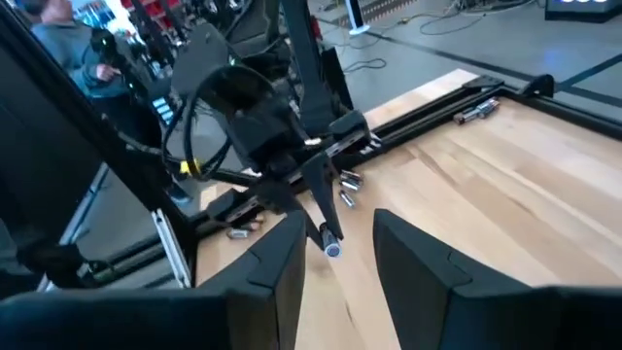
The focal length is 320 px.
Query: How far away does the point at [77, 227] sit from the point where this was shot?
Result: 9.5 ft.
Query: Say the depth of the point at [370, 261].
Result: 1.5 ft, roughly.
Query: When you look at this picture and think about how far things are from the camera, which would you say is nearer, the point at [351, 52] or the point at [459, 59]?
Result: The point at [459, 59] is nearer.
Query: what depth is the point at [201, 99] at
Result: The depth is 1.0 ft.
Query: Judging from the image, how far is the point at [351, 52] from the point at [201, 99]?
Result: Somewhere around 13.3 ft.
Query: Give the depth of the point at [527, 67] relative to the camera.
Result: 7.7 ft.
